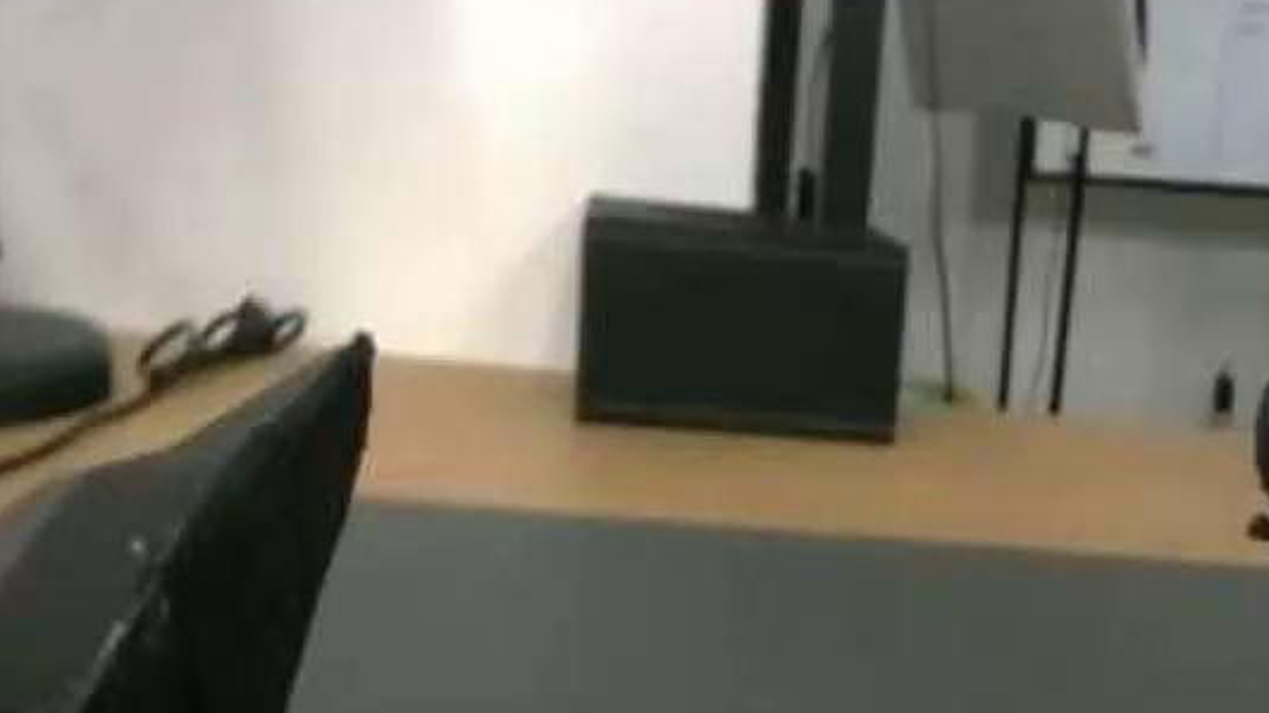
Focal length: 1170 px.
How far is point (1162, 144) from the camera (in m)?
2.913
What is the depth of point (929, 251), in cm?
309.4
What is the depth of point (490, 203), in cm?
82.3
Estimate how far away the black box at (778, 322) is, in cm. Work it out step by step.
Physical size ≈ 20.0 cm
Endpoints: (579, 307), (903, 332)
Size in pixels = √((903 - 579)² + (332 - 307)²) = 325 px
Distance = focal length · physical size / size in pixels = 1170 · 20.0 / 325 = 72.0 cm
